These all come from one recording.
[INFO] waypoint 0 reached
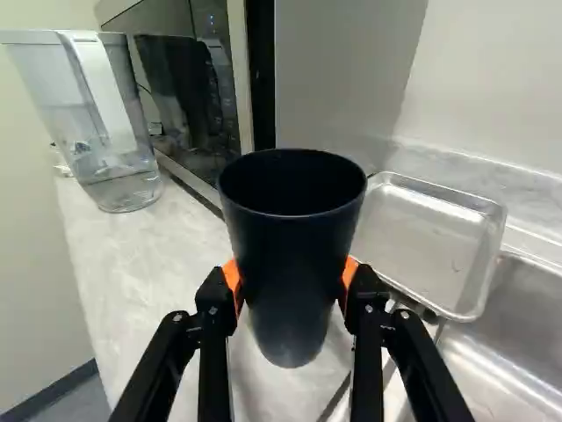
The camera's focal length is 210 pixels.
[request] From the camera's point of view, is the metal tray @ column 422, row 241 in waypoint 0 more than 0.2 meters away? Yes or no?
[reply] Yes
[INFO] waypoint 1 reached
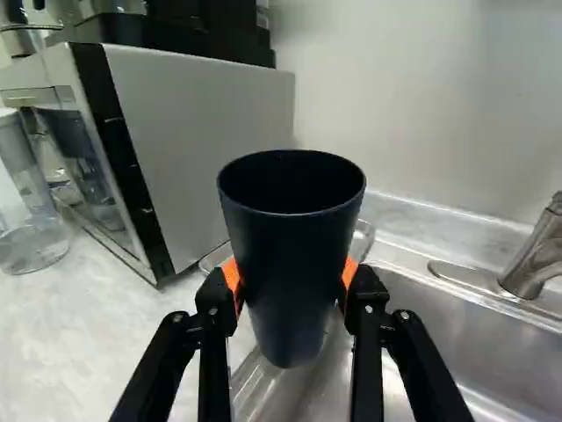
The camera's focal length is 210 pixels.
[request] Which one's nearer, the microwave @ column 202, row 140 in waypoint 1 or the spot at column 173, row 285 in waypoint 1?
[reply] microwave @ column 202, row 140 in waypoint 1
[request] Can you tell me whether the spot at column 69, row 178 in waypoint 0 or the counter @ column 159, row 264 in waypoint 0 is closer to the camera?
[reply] counter @ column 159, row 264 in waypoint 0
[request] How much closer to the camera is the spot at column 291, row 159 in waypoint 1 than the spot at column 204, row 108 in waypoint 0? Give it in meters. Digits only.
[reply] 0.112
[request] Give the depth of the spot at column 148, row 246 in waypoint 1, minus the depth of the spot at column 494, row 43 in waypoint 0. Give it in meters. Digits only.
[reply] -0.051
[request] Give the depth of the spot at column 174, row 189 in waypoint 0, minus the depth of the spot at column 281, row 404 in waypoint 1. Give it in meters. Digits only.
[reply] 0.211
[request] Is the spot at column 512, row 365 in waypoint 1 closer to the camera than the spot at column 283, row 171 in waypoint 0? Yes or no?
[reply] No
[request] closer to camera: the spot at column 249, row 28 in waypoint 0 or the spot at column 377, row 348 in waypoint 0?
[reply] spot at column 377, row 348 in waypoint 0
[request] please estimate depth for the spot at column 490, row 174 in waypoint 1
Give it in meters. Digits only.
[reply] 0.377
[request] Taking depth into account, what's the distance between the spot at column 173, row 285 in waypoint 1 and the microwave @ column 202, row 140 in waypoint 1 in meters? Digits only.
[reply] 0.240
